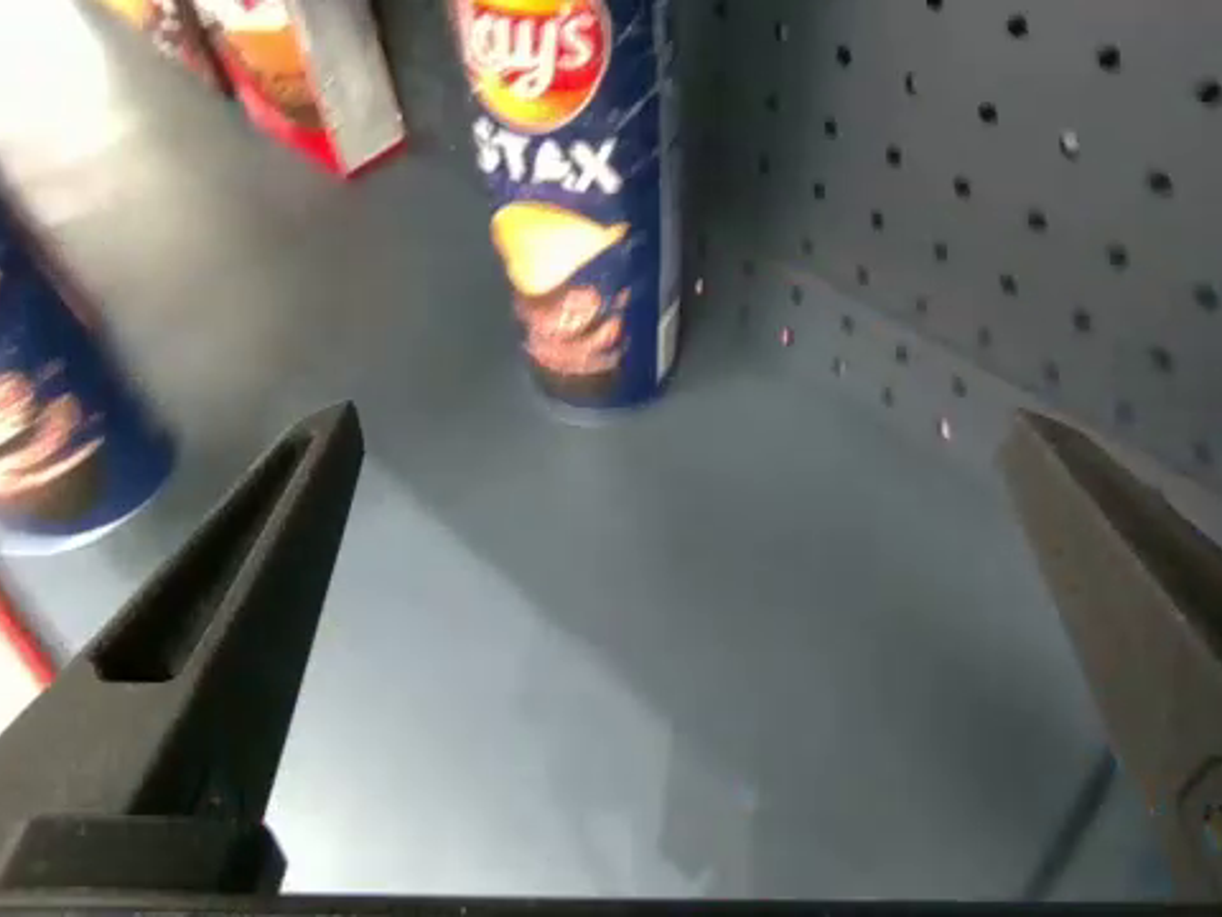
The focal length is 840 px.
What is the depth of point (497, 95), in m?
0.251
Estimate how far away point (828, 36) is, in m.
0.274
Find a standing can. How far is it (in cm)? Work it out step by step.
Pixel: (574, 205)
Edges: (492, 207), (673, 197)
Size in pixels = √((673 − 492)² + (207 − 197)²) = 181 px
Real size ≈ 6.2 cm
Depth = focal length × real size ÷ size in pixels = 840 × 6.2 ÷ 181 = 28.8 cm
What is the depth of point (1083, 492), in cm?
10.0
